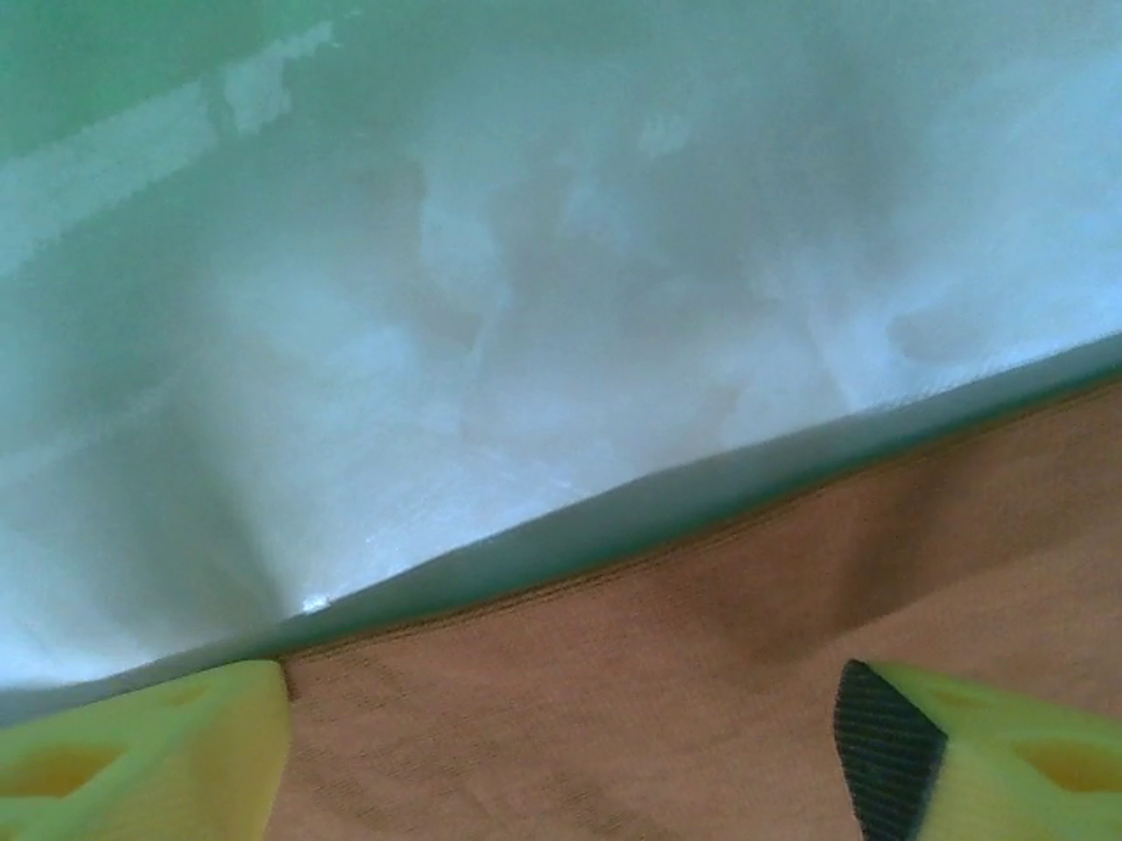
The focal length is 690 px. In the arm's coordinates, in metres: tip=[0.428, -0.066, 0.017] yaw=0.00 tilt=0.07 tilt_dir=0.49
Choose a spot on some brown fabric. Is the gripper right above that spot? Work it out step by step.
Brown fabric: at (644, 699)
Where the gripper would land: (563, 664)
Offset right in the image ~ 0.012 m
Offset up in the image ~ -0.007 m
Image right, in the arm's axes = (cos(yaw), sin(yaw)) = (cos(0.00), sin(0.00)) = (1.000, 0.000)
Image up, in the arm's axes = (-sin(yaw), cos(yaw)) = (0.000, 1.000)
Move = offset right * image right + offset up * image up = 0.012 * (1.000, 0.000) + (-0.007) * (0.000, 1.000) = (0.012, -0.007) m
Goal = tip + move = (0.428, -0.066) + (0.012, -0.007) = (0.440, -0.073) m
Distance to move = sqrt(0.012**2 + (-0.007)**2) = 0.014 m
Lined up (within 0.02 m)? 0.014 < 0.02, so yes
